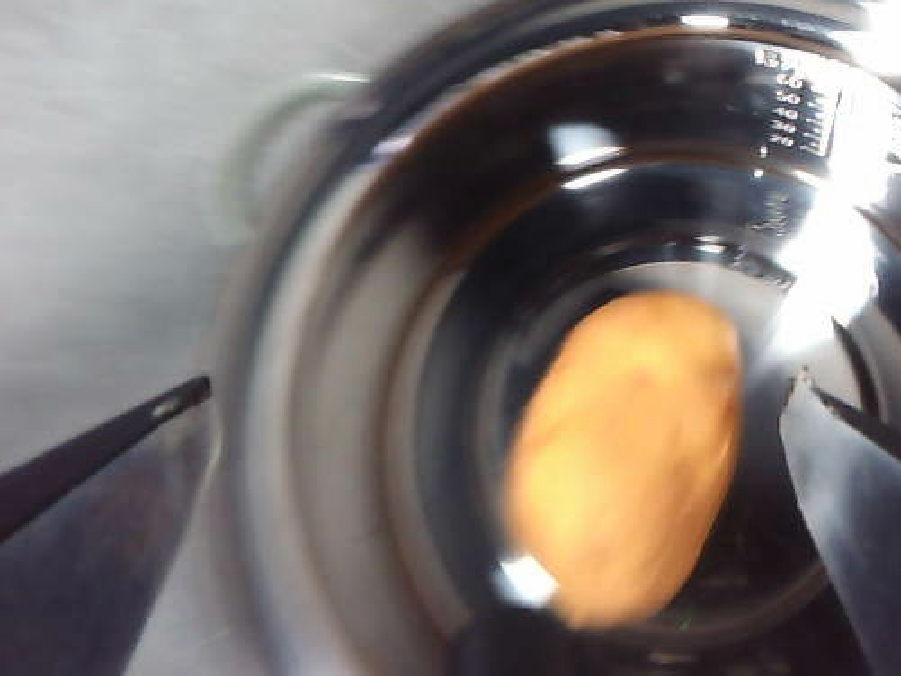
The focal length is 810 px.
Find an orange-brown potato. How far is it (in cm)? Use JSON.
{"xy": [619, 470], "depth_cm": 21.2}
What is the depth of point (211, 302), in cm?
38.5
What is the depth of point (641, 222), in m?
0.30
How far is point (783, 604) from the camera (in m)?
0.25
